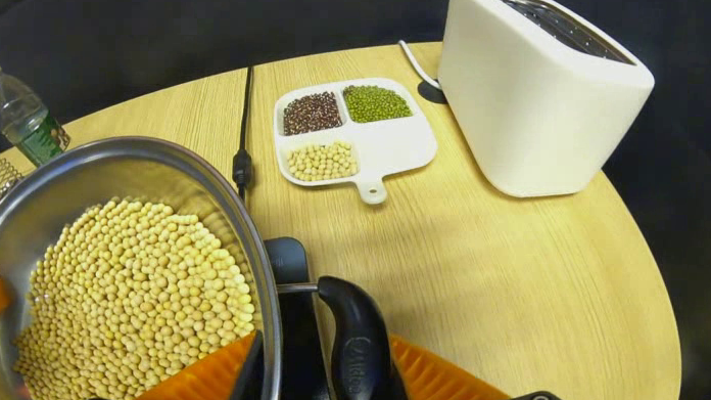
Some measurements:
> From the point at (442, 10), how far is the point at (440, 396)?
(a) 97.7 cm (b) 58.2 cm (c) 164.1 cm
(b)
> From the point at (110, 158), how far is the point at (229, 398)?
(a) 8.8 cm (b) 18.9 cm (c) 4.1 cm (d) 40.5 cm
(b)
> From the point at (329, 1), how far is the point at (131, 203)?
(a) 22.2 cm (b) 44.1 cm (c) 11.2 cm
(b)
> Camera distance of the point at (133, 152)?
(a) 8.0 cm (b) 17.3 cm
(b)
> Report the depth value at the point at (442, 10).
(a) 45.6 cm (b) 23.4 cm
(a)
